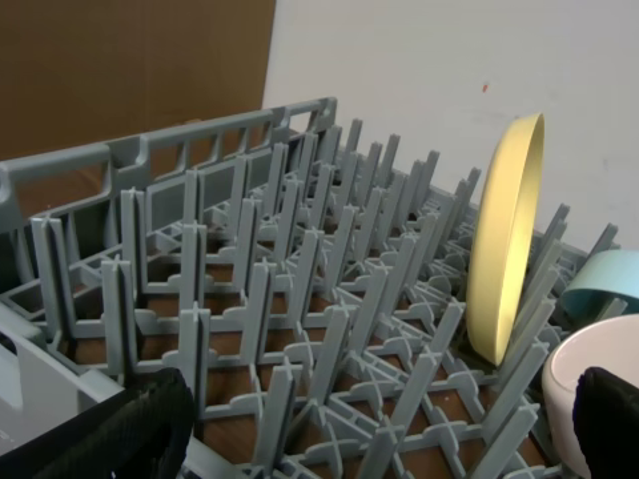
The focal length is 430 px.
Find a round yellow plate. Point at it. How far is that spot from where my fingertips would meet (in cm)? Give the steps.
Where the fingertips would meet: at (373, 393), depth ≈ 9.5 cm
Round yellow plate: at (514, 174), depth ≈ 24.7 cm
Forward = object depth - fingertip depth = 24.7 - 9.5 = 15.2 cm
Right of the fingertips ≈ 7.9 cm
Down from the fingertips ≈ -7.1 cm
Straight-line distance = sqrt(forward^2 + right^2 + down^2) = sqrt(15.2^2 + 7.9^2 + (-7.1)^2) = 18.5 cm
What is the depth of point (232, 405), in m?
0.255
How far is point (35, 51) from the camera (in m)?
0.407
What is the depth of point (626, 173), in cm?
52.4
